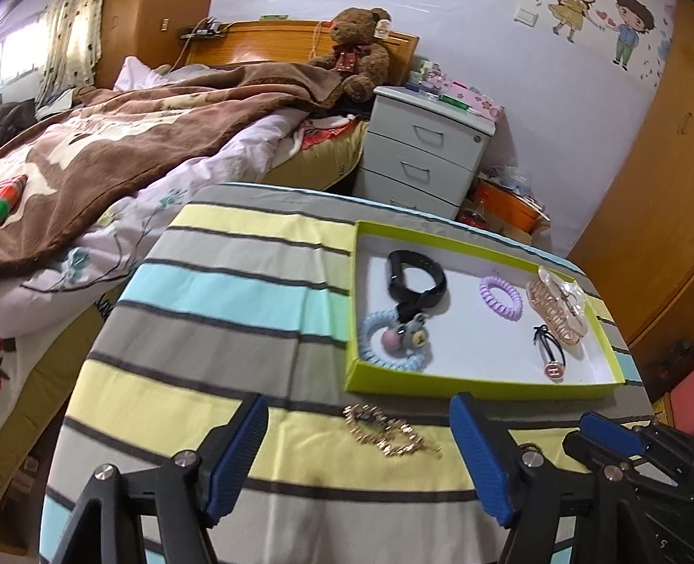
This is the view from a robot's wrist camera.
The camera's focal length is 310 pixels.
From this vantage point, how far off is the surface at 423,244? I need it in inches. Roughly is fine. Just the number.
11
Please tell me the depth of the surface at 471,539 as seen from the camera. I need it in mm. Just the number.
121
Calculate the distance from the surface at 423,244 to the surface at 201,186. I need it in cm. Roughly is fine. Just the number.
38
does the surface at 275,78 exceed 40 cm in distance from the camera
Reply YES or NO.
YES.
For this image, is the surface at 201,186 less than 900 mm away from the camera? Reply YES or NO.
YES.
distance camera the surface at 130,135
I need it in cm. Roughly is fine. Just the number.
60
